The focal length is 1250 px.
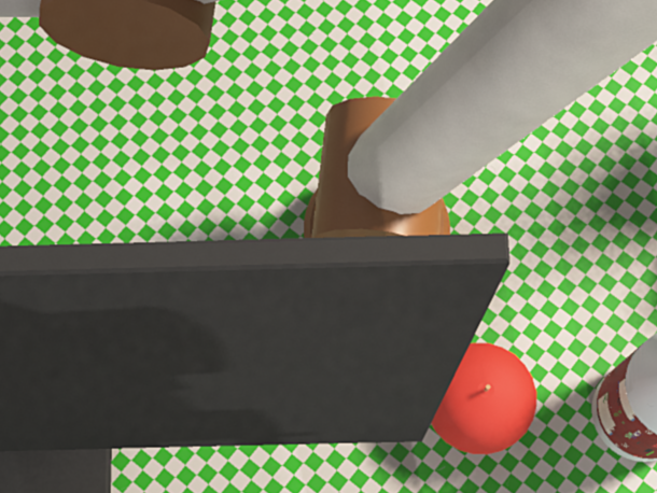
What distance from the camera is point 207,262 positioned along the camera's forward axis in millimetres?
318

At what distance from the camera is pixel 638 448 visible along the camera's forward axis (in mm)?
725

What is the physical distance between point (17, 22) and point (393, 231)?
1.140ft

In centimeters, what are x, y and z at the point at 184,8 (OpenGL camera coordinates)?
(-5.5, 9.1, -47.9)

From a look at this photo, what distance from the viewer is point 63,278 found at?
322mm

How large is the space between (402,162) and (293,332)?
223 mm

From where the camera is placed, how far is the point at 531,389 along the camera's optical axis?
0.729 metres

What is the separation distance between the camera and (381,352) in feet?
1.402

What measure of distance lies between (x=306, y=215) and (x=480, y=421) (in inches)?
6.58

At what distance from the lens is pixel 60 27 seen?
500 millimetres

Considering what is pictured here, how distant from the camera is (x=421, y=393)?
0.513 metres

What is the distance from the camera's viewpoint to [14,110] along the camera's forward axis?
83.1 centimetres

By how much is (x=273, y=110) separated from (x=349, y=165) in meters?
0.180

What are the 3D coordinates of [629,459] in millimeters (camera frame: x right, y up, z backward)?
(183, -129, -764)

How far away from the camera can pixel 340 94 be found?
832 mm

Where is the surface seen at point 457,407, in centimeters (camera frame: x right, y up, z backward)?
(7.4, -9.2, -71.8)
